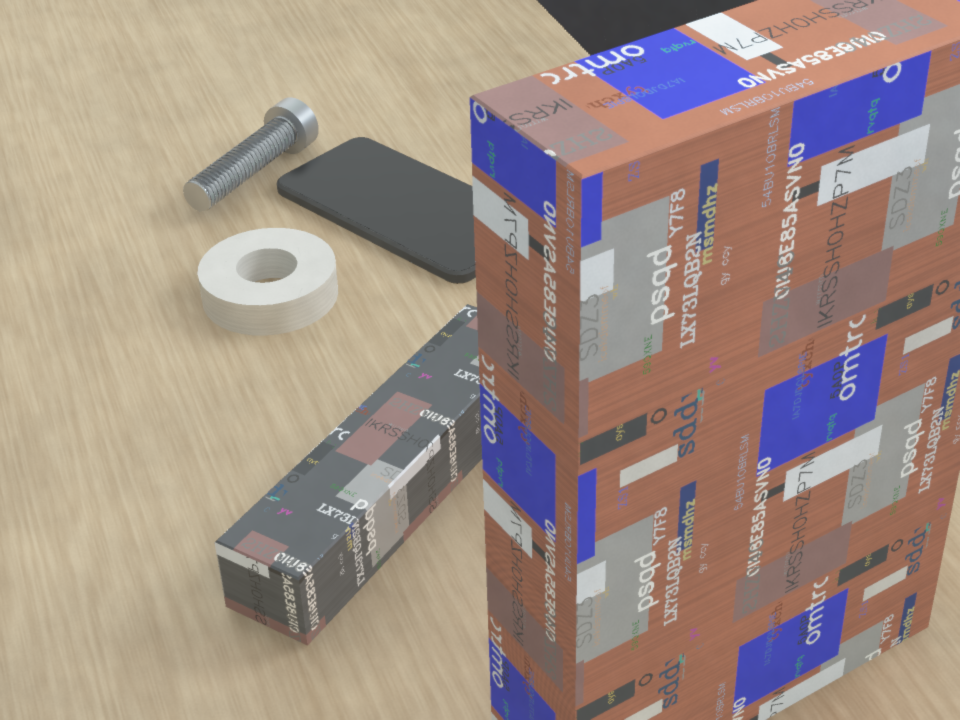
closer to camera (the box near (359, 490) vs the phone near (391, 204)) - The box
the bolt near (254, 153) camera distance - 0.938 m
lens-to-point at (208, 190) distance - 0.911 m
the point at (405, 337) z distance from camera - 0.830 m
the point at (198, 85) distance to camera - 1.052 m
